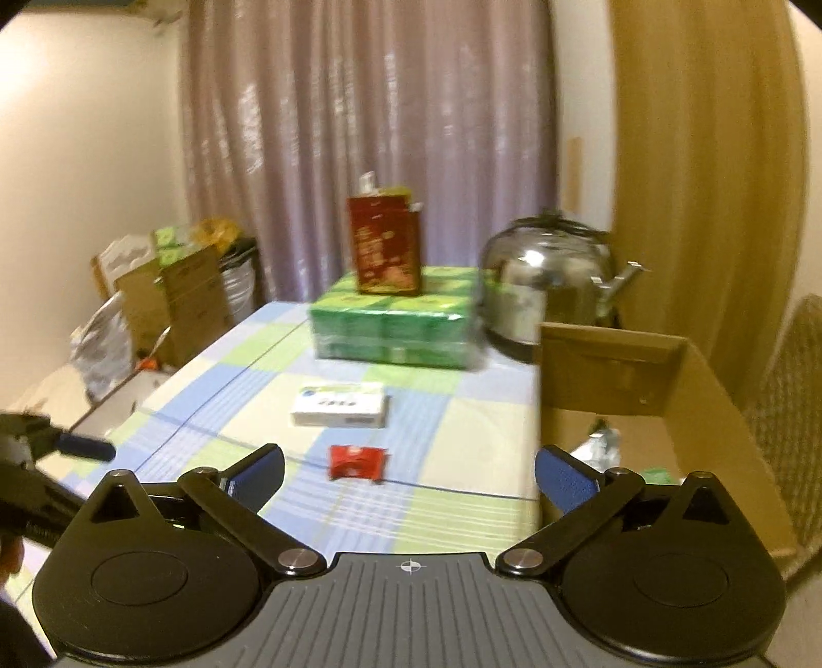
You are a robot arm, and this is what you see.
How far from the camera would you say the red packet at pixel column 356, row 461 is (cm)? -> The depth is 41.4 cm.
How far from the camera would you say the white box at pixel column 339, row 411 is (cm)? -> The depth is 48.7 cm.
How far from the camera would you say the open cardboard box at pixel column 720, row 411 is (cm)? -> The depth is 29.9 cm.
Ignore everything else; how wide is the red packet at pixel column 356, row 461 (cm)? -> I'd estimate 3.7 cm.
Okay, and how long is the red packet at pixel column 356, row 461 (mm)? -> Approximately 64 mm.
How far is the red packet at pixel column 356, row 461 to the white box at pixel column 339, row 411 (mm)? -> It comes to 90 mm.
